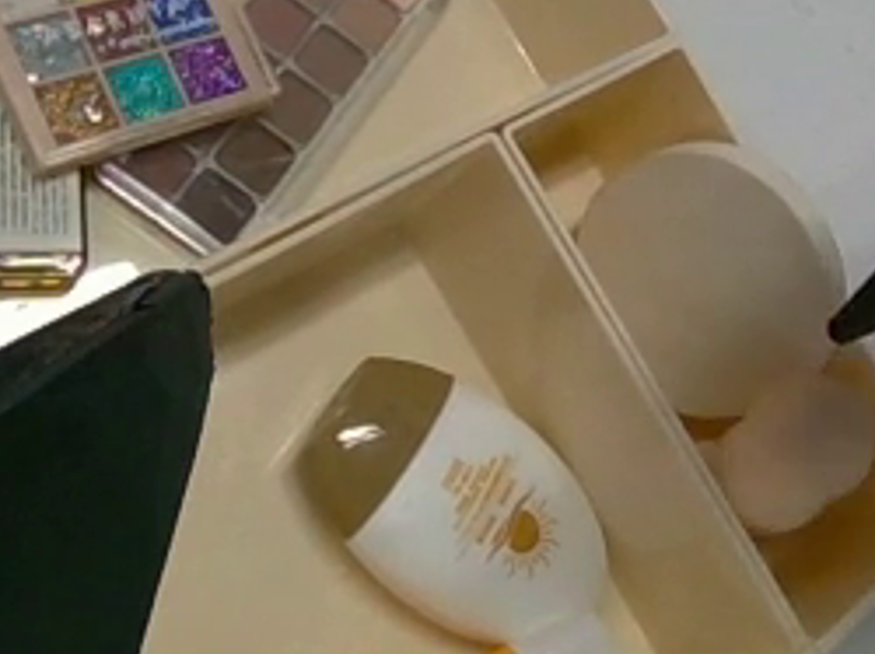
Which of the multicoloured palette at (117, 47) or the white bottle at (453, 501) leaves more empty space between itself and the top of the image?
the white bottle
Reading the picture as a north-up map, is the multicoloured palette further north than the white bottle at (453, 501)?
yes
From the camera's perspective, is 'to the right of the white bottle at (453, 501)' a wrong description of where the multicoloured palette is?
yes
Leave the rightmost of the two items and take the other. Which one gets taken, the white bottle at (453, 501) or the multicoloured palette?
the multicoloured palette
